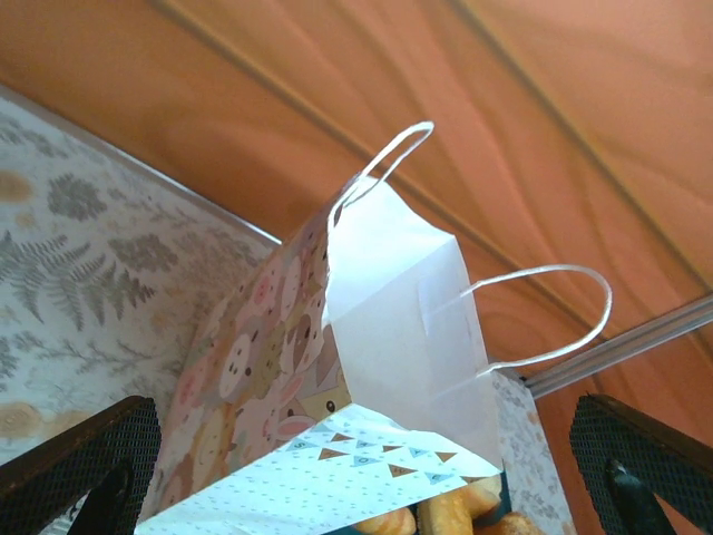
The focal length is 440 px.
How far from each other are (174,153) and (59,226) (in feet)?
0.619

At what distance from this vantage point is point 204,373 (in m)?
0.367

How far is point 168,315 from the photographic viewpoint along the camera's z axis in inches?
18.07

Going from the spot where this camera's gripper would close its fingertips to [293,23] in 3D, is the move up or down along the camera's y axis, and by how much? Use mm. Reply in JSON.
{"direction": "up", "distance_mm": 296}

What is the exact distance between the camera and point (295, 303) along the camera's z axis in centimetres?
26.9

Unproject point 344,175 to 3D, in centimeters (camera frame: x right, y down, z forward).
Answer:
(-1.7, -12.7, 61.2)

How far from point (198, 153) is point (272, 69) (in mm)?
154

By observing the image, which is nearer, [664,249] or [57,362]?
[57,362]

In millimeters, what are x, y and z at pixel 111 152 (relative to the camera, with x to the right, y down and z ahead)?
(-306, -142, 537)

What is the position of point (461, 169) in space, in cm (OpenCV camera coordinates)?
(14.8, -13.6, 61.4)

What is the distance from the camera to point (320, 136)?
56.8 cm

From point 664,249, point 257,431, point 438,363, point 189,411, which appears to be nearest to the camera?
point 257,431

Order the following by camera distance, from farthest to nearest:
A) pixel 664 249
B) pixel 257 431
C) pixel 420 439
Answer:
pixel 664 249 > pixel 257 431 > pixel 420 439

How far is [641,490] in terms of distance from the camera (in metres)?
0.080

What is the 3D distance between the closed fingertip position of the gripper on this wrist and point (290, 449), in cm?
14.3

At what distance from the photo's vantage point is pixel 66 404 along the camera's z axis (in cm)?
35.1

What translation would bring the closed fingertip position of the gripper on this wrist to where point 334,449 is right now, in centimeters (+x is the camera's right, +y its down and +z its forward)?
(-1.3, 6.3, 13.0)

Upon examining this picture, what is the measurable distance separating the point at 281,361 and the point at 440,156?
433 mm

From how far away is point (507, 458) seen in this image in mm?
740

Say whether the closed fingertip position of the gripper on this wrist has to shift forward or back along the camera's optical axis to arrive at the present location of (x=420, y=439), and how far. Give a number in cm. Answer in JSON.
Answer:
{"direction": "forward", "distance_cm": 12.3}

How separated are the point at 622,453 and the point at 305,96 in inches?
20.58

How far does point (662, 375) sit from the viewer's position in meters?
0.818

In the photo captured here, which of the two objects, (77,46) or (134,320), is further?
(77,46)

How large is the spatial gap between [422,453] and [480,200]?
0.490 meters

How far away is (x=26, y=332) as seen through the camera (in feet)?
1.180

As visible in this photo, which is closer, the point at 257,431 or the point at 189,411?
the point at 257,431

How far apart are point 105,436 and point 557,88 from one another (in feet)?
1.952
